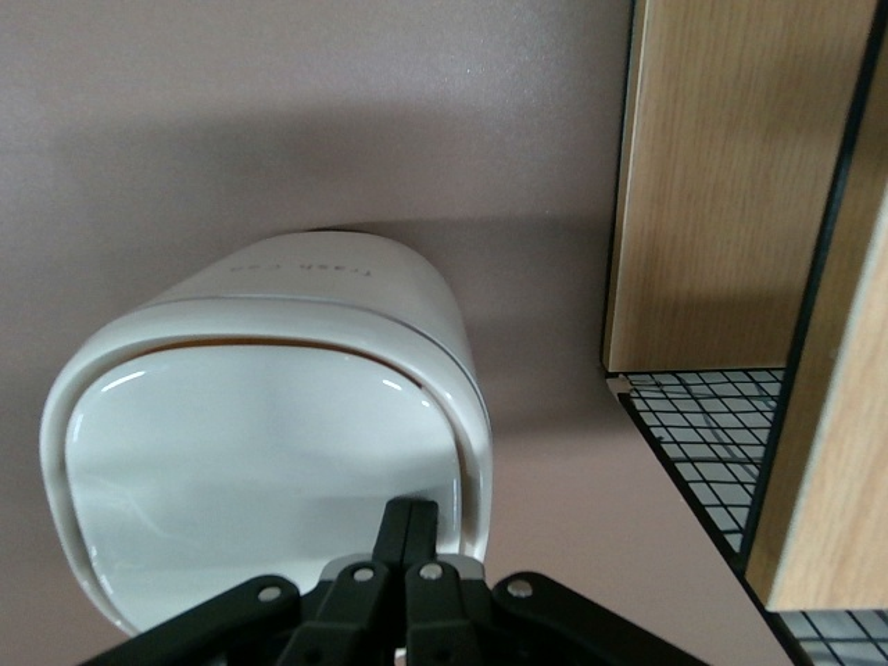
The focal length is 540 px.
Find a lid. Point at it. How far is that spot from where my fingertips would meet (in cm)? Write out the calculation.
Where the fingertips would meet: pixel (416, 517), depth ~ 15.5 cm
Lid: pixel (226, 464), depth ~ 14.8 cm
Forward = object depth - fingertip depth = 14.8 - 15.5 = -0.7 cm
Right of the fingertips ~ -5.3 cm
Down from the fingertips ~ -1.7 cm
Straight-line distance = sqrt(forward**2 + right**2 + down**2) = sqrt((-0.7)**2 + (-5.3)**2 + (-1.7)**2) = 5.6 cm
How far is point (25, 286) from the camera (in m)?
0.27
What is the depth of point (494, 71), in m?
0.24
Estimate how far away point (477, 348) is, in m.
0.29
